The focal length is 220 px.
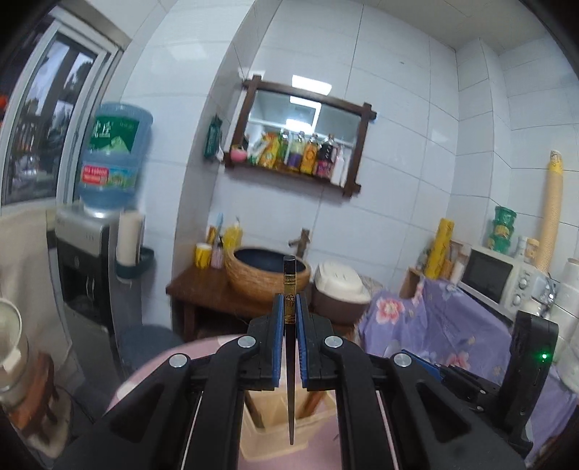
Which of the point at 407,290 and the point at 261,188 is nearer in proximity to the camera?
the point at 261,188

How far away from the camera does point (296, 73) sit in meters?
1.030

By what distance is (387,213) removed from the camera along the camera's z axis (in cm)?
123.0

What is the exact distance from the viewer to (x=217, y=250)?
1.083 m

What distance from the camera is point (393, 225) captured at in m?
1.247

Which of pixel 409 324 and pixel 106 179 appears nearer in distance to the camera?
pixel 106 179

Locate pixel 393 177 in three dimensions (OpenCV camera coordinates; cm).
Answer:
(61.7, -39.0, 118.4)

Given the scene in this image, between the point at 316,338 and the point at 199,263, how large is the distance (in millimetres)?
1080

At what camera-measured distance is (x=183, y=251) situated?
0.920m

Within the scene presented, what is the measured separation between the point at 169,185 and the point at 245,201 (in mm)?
479

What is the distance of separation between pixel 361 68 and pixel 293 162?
82.1 cm

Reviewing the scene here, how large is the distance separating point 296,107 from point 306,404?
51.09 inches

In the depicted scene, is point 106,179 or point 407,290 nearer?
point 106,179

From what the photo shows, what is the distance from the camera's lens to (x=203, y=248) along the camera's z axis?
105.1 cm

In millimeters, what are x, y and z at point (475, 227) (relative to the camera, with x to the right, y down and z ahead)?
(1080, -90, 958)

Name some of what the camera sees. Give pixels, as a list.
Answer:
- dark chopstick (290, 347)
- cream utensil basket (279, 427)

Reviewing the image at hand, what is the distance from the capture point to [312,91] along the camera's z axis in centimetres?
102.2

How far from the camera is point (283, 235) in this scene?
1.232m
